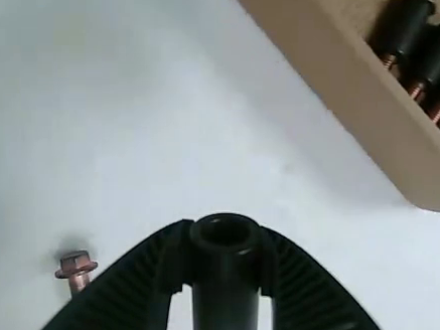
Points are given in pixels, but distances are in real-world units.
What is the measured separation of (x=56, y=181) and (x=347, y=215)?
154mm

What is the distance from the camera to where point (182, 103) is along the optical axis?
0.241 meters

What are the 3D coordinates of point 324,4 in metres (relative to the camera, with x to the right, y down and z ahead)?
(0.044, -0.068, 0.192)

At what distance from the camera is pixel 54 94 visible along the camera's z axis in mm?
232

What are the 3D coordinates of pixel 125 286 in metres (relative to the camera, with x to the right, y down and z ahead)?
(-0.022, 0.028, 0.105)

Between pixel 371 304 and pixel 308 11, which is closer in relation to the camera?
pixel 308 11

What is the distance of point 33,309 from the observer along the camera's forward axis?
223mm

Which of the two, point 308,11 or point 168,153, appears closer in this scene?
point 308,11

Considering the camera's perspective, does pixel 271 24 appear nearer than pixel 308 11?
No

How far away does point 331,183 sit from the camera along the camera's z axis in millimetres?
250

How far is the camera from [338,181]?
0.251 metres

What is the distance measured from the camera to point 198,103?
0.242 metres

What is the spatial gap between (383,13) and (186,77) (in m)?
0.120

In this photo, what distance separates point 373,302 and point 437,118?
10.9cm

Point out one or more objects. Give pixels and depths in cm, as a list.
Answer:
- black sleeve (224, 300): 12.5 cm

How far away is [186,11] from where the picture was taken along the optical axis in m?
0.244

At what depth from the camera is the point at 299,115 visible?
0.250 meters

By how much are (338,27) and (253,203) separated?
99 mm
